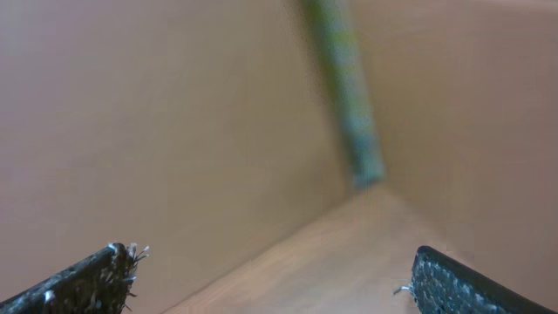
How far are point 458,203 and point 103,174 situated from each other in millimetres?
531

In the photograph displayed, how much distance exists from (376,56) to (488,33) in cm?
18.4

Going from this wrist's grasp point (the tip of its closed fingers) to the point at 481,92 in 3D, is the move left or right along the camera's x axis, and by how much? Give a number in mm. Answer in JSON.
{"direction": "right", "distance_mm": 208}

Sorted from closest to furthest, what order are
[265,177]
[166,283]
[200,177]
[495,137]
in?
[495,137], [200,177], [265,177], [166,283]

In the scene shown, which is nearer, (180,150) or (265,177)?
(180,150)

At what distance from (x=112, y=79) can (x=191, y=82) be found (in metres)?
0.095

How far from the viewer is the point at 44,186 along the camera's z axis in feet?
1.281

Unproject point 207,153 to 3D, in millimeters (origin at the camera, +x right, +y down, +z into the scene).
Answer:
(-110, -4, 452)

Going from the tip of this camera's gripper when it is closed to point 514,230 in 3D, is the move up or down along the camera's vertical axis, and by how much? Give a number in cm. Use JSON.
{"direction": "down", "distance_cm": 5.8}

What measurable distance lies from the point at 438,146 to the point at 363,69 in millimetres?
172

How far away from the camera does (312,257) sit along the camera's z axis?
1.922 feet

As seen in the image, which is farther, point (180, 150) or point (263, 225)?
point (263, 225)

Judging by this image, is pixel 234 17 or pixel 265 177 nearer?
pixel 234 17

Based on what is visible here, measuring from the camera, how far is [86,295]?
0.070 m

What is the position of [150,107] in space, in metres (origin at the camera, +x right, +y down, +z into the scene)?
(-0.171, -0.065, 0.383)

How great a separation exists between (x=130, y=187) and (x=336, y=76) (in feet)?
1.225

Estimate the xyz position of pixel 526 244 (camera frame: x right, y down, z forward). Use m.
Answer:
(0.302, 0.108, 0.339)

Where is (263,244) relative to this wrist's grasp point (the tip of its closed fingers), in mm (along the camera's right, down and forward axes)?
(-28, 161, 528)

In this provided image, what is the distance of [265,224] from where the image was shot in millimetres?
591

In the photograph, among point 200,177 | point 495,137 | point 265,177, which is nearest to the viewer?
point 495,137

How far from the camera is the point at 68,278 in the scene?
0.222 feet

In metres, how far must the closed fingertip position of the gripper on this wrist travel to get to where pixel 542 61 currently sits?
0.263

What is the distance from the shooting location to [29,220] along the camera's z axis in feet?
1.343

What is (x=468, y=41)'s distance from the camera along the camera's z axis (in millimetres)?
266

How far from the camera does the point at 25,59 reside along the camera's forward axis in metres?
0.309

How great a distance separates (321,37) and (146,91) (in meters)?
0.259

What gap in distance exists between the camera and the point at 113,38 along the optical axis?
326mm
